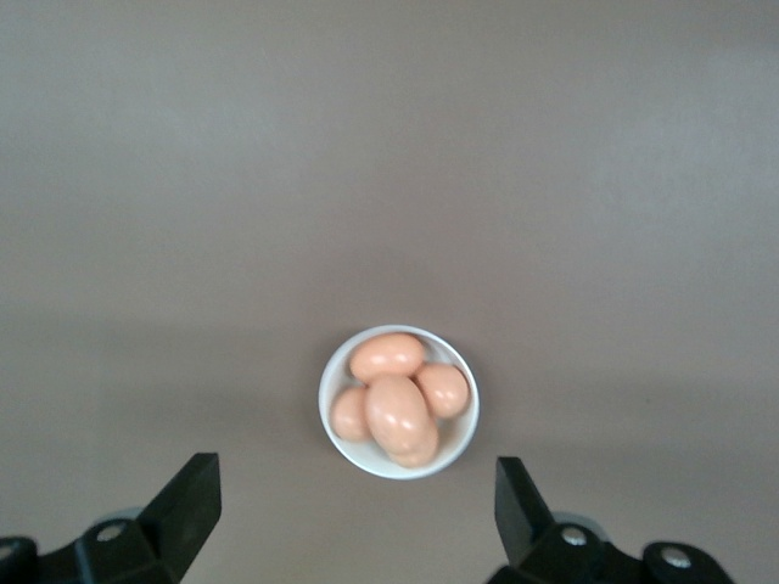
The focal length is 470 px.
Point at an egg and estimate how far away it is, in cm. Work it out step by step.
Location: (396, 353)
Edges: (350, 363), (424, 350)
Apparent size = √((424 - 350)² + (363 - 350)²) = 75 px
Actual size ≈ 5.8 cm
Depth = focal length · actual size / apparent size = 470 · 5.8 / 75 = 36.3 cm
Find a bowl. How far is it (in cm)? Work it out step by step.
Location: (366, 455)
Edges: (319, 402), (478, 402)
Apparent size = 478 - 319 = 159 px
Actual size ≈ 12.1 cm
Depth = focal length · actual size / apparent size = 470 · 12.1 / 159 = 35.8 cm
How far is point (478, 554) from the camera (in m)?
0.414
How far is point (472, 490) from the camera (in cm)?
40.7
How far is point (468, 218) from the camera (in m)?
0.381
